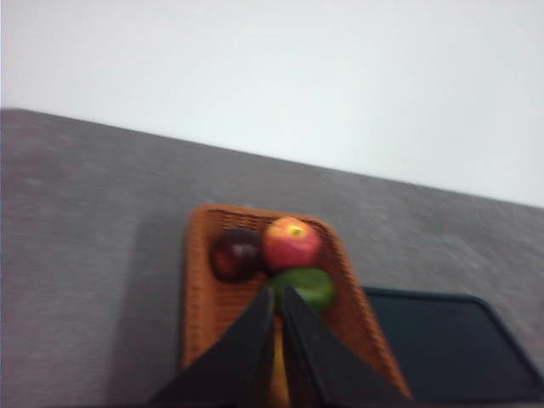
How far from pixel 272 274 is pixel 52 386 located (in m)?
0.247

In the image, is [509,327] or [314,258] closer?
[314,258]

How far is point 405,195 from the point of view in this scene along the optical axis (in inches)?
33.11

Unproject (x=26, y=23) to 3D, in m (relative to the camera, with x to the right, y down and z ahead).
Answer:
(-0.387, -0.279, 0.593)

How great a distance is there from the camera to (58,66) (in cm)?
63.6

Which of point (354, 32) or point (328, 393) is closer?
point (328, 393)

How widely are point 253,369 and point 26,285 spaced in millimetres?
396

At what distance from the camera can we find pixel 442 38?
0.720 m

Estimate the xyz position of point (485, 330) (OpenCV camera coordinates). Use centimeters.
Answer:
(28.7, 17.4, 53.8)

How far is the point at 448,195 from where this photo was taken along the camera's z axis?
0.907 meters

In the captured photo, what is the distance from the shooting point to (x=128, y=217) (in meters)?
0.519

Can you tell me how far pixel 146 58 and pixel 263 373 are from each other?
2.182ft

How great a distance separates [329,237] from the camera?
1.679 ft

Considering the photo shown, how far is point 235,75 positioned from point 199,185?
0.719 ft

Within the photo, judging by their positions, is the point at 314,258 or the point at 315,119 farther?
the point at 315,119

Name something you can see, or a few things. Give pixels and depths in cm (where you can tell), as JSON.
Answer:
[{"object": "golden fruit", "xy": [278, 378]}, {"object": "basket", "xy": [201, 322], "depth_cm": 34.2}]

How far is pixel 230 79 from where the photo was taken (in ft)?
2.297

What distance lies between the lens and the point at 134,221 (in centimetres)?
51.6
